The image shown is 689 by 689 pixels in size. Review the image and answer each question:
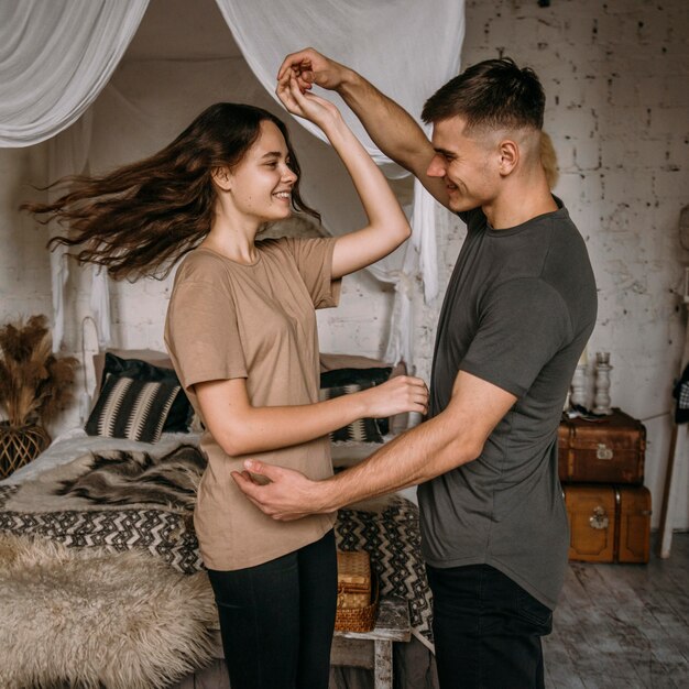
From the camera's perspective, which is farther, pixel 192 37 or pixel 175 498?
pixel 192 37

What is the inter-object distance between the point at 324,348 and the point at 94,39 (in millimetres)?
2426

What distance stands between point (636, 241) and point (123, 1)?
3.06 metres

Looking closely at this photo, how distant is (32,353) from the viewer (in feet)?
14.3

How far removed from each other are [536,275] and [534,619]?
69 cm

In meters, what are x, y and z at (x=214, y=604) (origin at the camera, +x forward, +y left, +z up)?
(2.49, 0.41, -0.82)

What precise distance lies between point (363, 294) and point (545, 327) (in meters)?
3.35

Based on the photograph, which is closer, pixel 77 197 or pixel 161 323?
pixel 77 197

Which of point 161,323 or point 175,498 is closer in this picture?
point 175,498

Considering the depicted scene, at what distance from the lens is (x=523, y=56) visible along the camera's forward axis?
4.45 meters

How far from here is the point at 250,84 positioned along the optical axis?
4324 mm

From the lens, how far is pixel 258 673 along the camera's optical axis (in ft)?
5.31

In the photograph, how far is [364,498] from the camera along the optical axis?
1.52m

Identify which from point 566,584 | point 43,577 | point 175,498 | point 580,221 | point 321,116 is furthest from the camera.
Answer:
point 580,221

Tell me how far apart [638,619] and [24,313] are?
3.64m

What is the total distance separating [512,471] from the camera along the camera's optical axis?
155 centimetres

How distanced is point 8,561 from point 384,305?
2641 mm

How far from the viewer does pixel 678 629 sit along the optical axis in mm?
3301

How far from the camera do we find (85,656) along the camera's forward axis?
92.9 inches

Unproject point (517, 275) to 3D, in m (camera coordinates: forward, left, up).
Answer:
(1.45, -0.32, 0.13)

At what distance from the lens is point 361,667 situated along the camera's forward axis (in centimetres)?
251

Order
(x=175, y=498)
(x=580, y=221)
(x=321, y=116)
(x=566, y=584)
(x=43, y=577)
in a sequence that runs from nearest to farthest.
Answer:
1. (x=321, y=116)
2. (x=43, y=577)
3. (x=175, y=498)
4. (x=566, y=584)
5. (x=580, y=221)

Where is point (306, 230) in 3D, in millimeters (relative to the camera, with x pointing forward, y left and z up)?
(4582, 221, 663)
